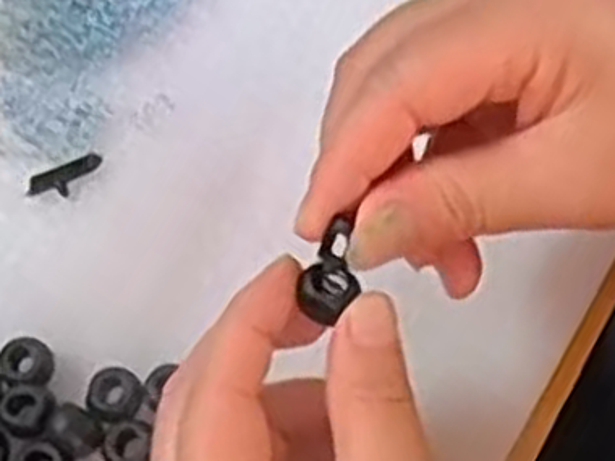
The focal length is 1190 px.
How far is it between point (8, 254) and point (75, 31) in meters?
0.09

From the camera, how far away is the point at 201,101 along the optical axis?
16.92 inches

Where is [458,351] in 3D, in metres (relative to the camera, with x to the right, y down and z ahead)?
(0.049, 0.040, 0.384)

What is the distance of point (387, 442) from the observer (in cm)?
30.3

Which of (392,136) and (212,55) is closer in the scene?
(392,136)

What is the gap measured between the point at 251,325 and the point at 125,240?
0.11 meters

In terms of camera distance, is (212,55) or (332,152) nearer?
(332,152)

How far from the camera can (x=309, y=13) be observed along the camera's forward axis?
0.44 meters

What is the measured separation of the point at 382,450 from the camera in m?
0.30

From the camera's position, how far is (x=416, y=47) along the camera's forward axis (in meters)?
0.30

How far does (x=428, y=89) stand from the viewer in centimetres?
30.3

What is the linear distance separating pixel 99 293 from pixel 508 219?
154 mm

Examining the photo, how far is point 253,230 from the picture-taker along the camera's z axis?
16.11 inches

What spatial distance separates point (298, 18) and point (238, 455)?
198mm

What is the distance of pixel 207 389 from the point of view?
0.31m

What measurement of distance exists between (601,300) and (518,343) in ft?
0.10

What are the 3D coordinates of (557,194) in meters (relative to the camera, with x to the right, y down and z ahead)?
(0.066, -0.009, 0.310)

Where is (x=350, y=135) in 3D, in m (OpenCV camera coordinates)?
(0.011, -0.024, 0.308)

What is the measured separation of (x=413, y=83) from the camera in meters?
0.30

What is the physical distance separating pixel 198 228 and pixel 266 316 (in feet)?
0.34
